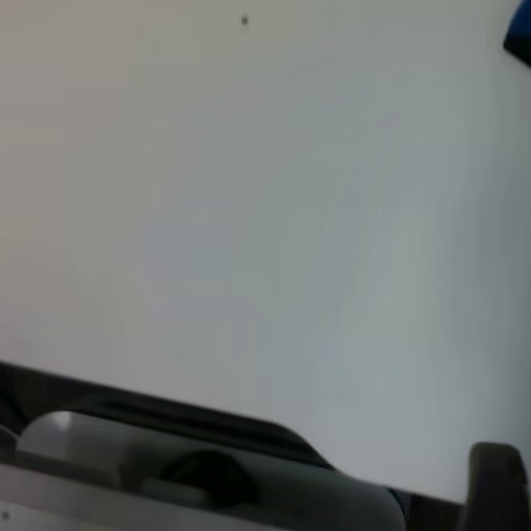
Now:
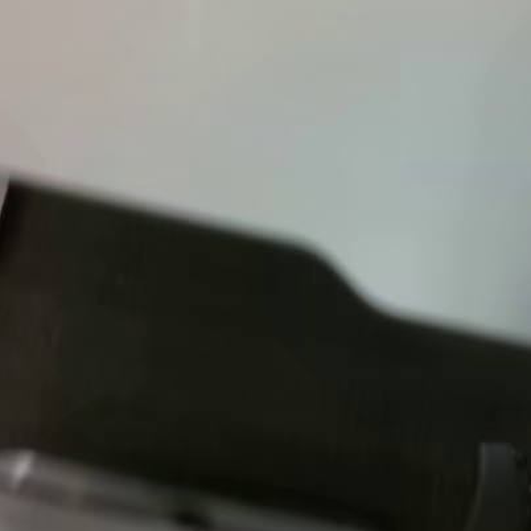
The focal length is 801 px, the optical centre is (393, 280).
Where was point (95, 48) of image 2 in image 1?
[83, 260]
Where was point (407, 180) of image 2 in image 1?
[368, 382]
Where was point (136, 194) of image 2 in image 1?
[132, 391]
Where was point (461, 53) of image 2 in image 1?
[415, 269]
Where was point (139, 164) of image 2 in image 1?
[132, 364]
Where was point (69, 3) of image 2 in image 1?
[54, 218]
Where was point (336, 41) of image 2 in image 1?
[300, 256]
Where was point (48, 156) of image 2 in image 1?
[52, 356]
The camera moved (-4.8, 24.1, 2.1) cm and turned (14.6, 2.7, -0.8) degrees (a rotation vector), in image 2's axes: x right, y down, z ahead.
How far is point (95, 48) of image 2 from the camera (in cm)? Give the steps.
Same point in image 1: (83, 260)
Lens distortion: small
Corrected for the turn = (83, 260) rotated by (-14.6, -2.7, 0.8) degrees = (29, 464)
Parallax in y = 464 - 48 = 416 px
Pixels from centre = 464 - 280 = 184 px
Depth = (focal length * move down - pixels from centre * move ahead) / parallax = (801 * 24.1 - 184 * 2.1) / 416 = (19304.1 - 386.4) / 416 = 18917.7 / 416 = 45.5 cm
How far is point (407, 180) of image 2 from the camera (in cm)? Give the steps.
Same point in image 1: (368, 382)
Lens distortion: small
Corrected for the turn = (368, 382) rotated by (-14.6, -2.7, 0.8) degrees = (324, 601)
Parallax in y = 601 - 180 = 421 px
Pixels from centre = 601 - 280 = 321 px
Depth = (focal length * move down - pixels from centre * move ahead) / parallax = (801 * 24.1 - 321 * 2.1) / 421 = (19304.1 - 674.1) / 421 = 18630 / 421 = 44.3 cm
